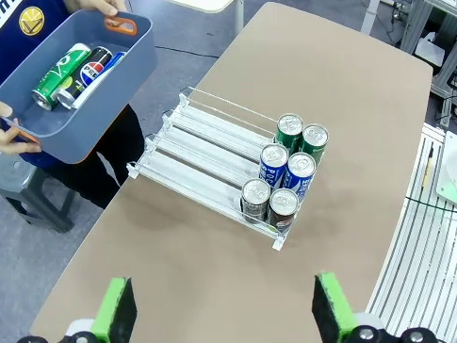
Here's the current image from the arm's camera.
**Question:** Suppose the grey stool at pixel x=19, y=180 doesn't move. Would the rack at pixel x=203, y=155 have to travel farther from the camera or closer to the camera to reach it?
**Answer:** farther

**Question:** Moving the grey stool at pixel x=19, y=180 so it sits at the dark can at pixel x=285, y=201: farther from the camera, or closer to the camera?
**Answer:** closer

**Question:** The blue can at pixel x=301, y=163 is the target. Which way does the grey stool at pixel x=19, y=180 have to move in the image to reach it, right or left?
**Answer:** right

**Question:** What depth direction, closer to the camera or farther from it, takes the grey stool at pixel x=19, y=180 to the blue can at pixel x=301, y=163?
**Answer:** closer

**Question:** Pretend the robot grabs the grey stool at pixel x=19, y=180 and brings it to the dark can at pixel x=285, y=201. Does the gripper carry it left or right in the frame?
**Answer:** right

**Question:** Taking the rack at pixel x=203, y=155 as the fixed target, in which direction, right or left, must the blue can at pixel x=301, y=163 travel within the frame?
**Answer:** left

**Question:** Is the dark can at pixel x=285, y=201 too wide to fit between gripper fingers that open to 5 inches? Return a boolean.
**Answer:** False

